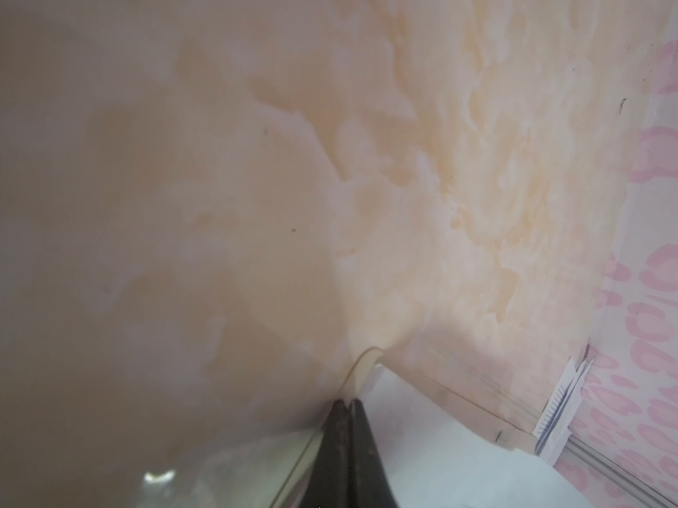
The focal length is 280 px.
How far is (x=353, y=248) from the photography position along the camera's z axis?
0.265 ft

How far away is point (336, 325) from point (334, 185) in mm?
39

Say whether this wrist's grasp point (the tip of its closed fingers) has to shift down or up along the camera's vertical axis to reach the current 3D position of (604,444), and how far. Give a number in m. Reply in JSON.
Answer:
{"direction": "down", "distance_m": 0.373}

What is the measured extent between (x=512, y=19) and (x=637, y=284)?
1.510 feet

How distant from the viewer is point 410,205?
0.090 meters

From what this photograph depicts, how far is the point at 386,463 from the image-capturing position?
112 mm

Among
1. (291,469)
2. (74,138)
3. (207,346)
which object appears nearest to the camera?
(74,138)

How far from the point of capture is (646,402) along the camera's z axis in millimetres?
495

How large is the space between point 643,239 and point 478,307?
14.03 inches

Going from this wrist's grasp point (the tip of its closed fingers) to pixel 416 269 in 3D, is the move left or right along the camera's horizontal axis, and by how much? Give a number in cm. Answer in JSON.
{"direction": "right", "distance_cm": 2.6}

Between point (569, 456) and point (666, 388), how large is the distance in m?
0.410

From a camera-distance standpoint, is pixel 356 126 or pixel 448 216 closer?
pixel 356 126

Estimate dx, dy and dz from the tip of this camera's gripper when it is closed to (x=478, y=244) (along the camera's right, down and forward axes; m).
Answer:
(0.060, -0.054, 0.030)

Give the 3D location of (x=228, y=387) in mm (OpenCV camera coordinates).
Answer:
(-27, 30, 70)

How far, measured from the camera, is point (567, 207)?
0.188 m

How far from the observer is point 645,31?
0.174 m

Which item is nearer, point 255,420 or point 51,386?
point 51,386

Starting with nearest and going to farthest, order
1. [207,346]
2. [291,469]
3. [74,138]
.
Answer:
[74,138] → [207,346] → [291,469]

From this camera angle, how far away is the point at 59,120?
0.134ft

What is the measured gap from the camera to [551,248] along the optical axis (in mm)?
193

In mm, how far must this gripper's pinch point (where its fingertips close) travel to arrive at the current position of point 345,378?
12

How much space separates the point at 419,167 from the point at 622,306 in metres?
0.522

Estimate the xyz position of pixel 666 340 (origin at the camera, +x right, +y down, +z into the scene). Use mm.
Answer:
(472, 117, 398)

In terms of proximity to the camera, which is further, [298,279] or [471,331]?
[471,331]

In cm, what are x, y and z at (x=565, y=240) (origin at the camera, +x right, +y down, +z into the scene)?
(16.8, -1.0, 20.7)

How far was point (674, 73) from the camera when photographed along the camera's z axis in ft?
0.771

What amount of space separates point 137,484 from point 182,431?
0.042 ft
